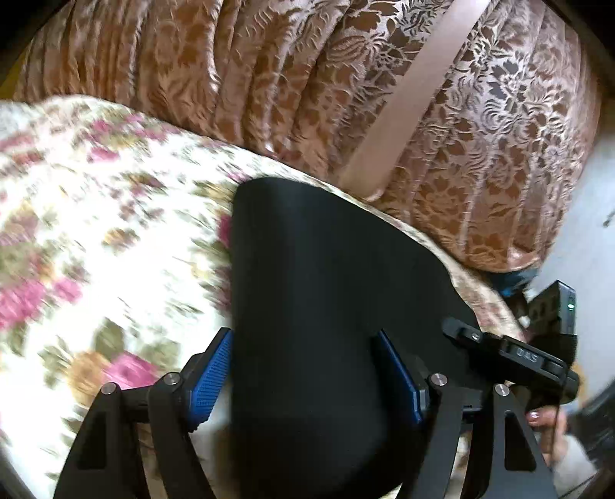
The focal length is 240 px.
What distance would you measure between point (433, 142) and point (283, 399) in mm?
637

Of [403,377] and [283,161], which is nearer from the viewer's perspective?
[403,377]

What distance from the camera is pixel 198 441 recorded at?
0.089 meters

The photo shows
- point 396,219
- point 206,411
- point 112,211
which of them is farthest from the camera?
point 396,219

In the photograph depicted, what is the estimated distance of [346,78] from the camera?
0.351 metres

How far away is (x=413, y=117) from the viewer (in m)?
0.396

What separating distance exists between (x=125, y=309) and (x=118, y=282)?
23mm

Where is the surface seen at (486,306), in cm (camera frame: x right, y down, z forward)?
(58.8, 12.7, 59.4)

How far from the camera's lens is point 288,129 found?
45.8 cm

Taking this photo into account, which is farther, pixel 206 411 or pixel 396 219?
pixel 396 219

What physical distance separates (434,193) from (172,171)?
674mm

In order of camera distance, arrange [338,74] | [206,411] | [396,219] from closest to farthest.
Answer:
1. [206,411]
2. [338,74]
3. [396,219]

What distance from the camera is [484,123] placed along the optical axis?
1.354ft

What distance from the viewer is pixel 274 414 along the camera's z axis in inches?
3.36

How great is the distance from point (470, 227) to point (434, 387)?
0.761 meters

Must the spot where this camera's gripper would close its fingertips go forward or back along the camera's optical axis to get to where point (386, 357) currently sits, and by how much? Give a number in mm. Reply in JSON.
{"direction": "back", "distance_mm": 30}

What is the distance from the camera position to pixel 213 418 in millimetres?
103

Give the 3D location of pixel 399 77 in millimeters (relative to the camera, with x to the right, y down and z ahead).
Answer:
(207, -421, 364)

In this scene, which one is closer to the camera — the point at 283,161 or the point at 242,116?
the point at 242,116

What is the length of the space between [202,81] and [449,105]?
21.92 inches

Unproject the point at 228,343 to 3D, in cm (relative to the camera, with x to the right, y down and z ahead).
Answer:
(-3.7, 3.7, 10.8)

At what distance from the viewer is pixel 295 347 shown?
0.106 meters

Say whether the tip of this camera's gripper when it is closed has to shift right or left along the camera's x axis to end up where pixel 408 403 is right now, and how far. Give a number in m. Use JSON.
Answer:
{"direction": "right", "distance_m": 0.036}

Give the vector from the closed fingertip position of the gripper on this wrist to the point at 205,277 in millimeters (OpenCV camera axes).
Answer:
(-78, -27, 44)

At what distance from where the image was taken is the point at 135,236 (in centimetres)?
16.1

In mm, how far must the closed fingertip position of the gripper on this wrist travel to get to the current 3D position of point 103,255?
161

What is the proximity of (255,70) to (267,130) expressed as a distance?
0.147 meters
